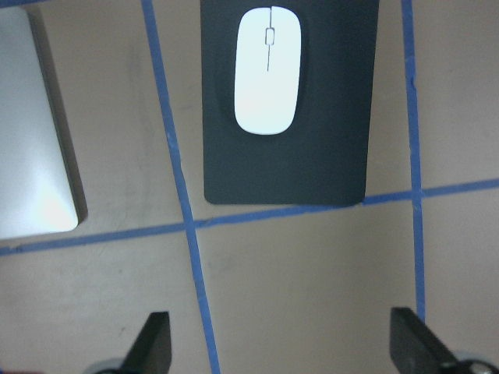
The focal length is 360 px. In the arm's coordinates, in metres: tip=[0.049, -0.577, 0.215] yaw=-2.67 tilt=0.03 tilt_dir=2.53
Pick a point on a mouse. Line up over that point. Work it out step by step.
Mouse: at (269, 34)
Where the gripper would land: (259, 213)
Gap right in the image ≈ 0.012 m
Gap up in the image ≈ 0.171 m
Image right, in the arm's axes = (cos(yaw), sin(yaw)) = (cos(-2.67), sin(-2.67)) = (-0.891, -0.454)
Image up, in the arm's axes = (-sin(yaw), cos(yaw)) = (0.454, -0.891)
Move = gap right * image right + gap up * image up = 0.012 * (-0.891, -0.454) + 0.171 * (0.454, -0.891) = (0.067, -0.158) m
Goal = tip + move = (0.049, -0.577) + (0.067, -0.158) = (0.116, -0.735) m
Length of the move = sqrt(0.067^2 + (-0.158)^2) = 0.172 m
Lined up before moving (within 0.02 m)? 0.172 >= 0.02, so no
